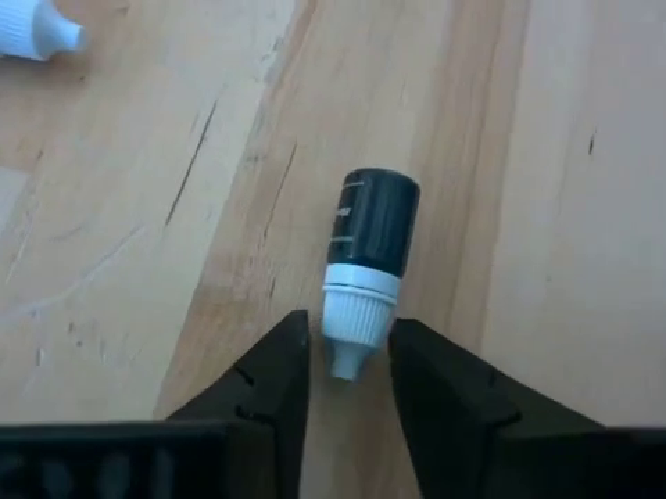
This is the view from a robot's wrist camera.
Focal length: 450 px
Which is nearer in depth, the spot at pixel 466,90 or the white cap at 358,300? the white cap at 358,300
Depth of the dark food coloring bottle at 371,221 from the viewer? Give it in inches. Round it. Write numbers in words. four inches
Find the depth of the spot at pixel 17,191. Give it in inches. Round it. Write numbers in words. four inches
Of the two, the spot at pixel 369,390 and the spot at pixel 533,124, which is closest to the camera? the spot at pixel 369,390
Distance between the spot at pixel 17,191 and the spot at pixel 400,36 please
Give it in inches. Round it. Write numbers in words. four inches
